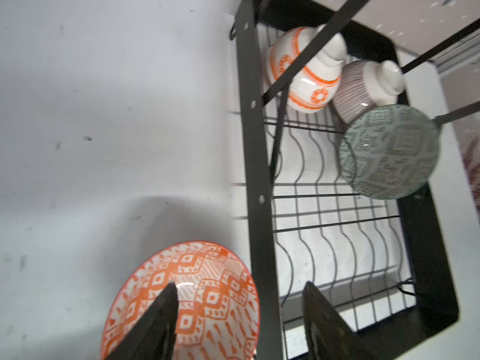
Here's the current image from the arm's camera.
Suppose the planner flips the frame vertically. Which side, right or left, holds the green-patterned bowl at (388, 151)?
right

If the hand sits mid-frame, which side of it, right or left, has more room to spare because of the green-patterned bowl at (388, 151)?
left

